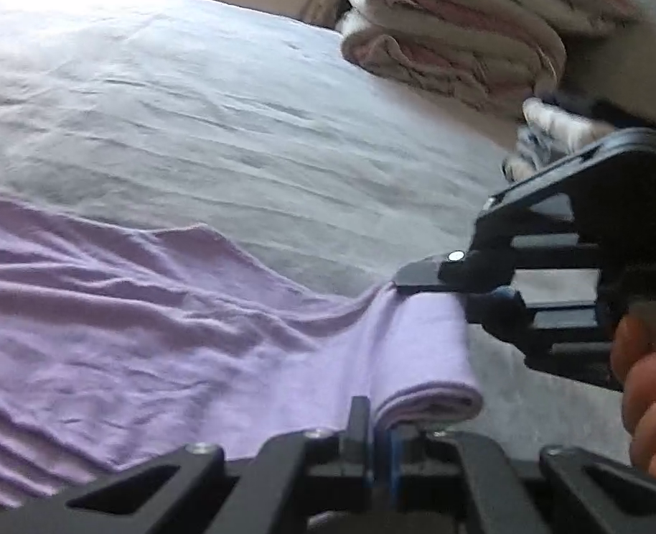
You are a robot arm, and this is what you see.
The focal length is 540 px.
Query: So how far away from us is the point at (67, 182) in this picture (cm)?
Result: 35.6 centimetres.
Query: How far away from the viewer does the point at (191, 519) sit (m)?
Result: 0.075 metres.
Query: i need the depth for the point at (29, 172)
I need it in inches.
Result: 13.8 inches.
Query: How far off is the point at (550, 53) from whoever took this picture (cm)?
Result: 115.7 centimetres.
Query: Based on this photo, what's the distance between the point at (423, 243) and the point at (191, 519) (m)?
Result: 0.404 metres.
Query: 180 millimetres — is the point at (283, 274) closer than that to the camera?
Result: Nope.
